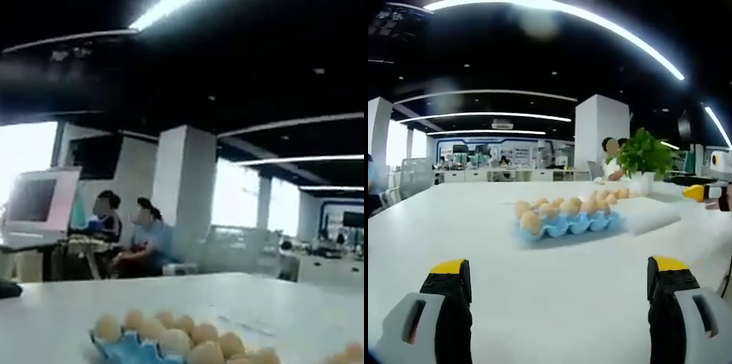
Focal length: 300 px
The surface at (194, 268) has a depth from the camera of 218 cm.
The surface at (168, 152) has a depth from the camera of 505 cm.
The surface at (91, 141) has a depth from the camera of 222 cm.
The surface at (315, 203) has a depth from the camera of 620 cm.
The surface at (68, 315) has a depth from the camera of 51 cm.
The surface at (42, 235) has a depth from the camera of 94 cm.
